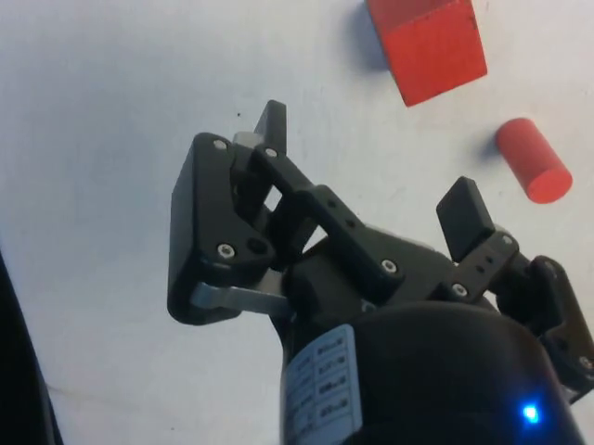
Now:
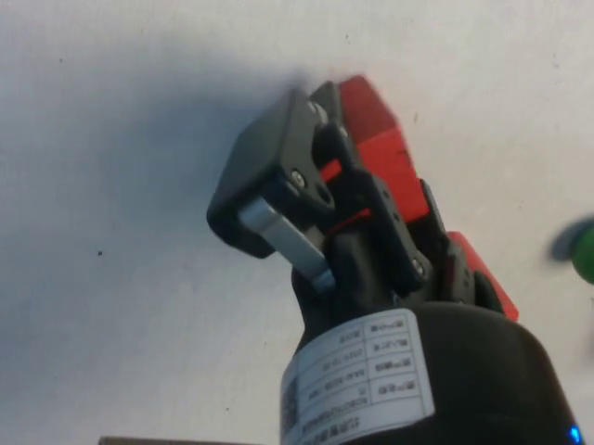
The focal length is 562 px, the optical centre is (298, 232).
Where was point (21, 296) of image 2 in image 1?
[180, 147]
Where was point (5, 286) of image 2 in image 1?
[169, 138]
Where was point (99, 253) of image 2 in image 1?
[236, 116]
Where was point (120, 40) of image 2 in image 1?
out of view
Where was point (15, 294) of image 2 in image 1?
[176, 145]
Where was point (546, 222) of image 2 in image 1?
out of view
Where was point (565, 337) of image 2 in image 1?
out of view
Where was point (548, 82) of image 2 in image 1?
out of view
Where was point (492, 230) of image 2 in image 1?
[560, 120]
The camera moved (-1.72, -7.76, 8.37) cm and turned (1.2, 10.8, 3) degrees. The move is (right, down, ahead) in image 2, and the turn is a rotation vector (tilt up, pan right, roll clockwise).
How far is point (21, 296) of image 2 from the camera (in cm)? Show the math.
In image 1: (180, 147)
Lens distortion: small
With the camera's turn undone = (180, 147) rotated by (-1.2, -10.8, -3) degrees = (60, 164)
Parallax in y = 164 - 296 = -132 px
Pixels from centre = 164 - 232 = -68 px
Depth = (focal length · move down - pixels from centre · move ahead) / parallax = (562 · (-7.76) - (-68) · 8.37) / (-132) = (-4361.12 - (-569.16)) / (-132) = -3791.96 / (-132) = 28.7 cm
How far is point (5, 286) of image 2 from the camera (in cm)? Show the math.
In image 1: (169, 138)
Lens distortion: small
With the camera's turn undone = (169, 138) rotated by (-1.2, -10.8, -3) degrees = (47, 155)
Parallax in y = 155 - 286 = -131 px
Pixels from centre = 155 - 232 = -77 px
Depth = (focal length · move down - pixels from centre · move ahead) / parallax = (562 · (-7.76) - (-77) · 8.37) / (-131) = (-4361.12 - (-644.49)) / (-131) = -3716.63 / (-131) = 28.4 cm
